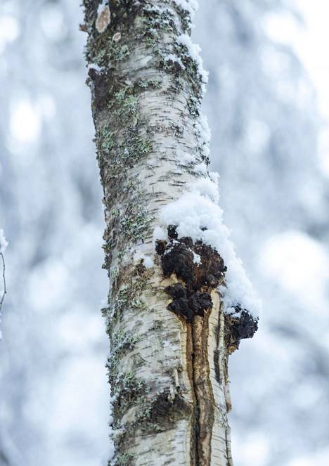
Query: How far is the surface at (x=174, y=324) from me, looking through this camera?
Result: 1.28 meters
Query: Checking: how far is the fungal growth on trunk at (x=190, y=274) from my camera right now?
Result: 1.33 meters
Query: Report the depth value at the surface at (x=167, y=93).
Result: 1.59 meters
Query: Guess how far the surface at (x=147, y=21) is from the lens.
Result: 1.70 meters
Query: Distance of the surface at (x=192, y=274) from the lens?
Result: 1.34 meters
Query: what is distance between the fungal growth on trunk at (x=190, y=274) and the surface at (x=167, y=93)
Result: 0.44 meters
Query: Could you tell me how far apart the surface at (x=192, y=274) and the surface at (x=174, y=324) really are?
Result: 0.10 meters
